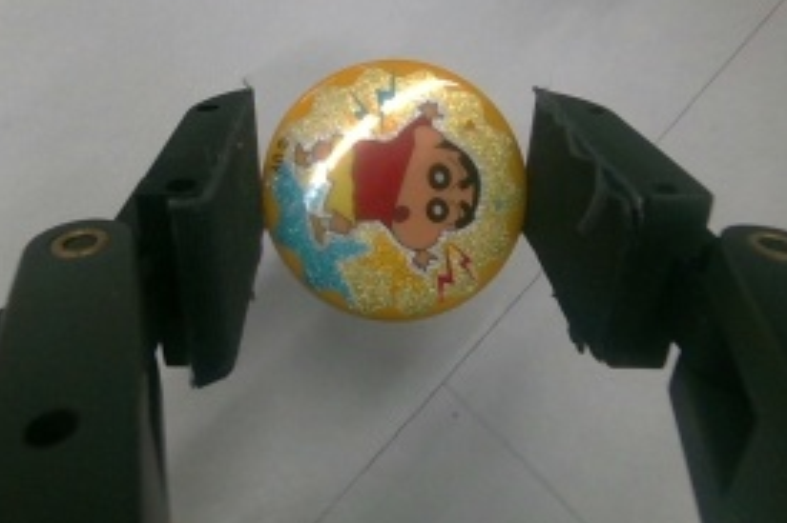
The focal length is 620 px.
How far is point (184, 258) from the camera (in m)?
0.07
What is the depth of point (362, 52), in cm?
15.3
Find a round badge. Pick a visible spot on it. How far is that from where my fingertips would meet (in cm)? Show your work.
Where the fingertips would meet: at (379, 173), depth ≈ 10.8 cm
Round badge: at (390, 164), depth ≈ 9.2 cm
Ahead = object depth − fingertip depth = 9.2 − 10.8 = -1.6 cm
Right of the fingertips ≈ 0.1 cm
Down from the fingertips ≈ -0.1 cm
Straight-line distance = √(ahead² + right² + down²) = √((-1.6)² + 0.1² + (-0.1)²) = 1.6 cm
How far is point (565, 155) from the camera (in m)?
0.09
